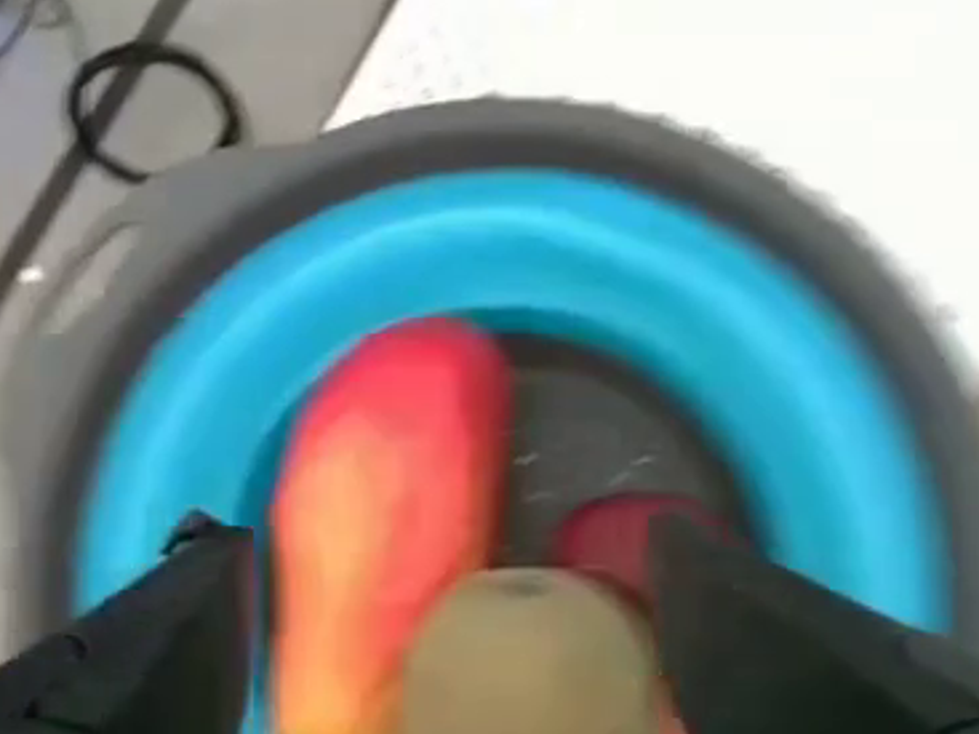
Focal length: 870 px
- Please find the distance between the long red-orange fruit at pixel 388,508 and the gripper's fingertips.
- 91 millimetres.
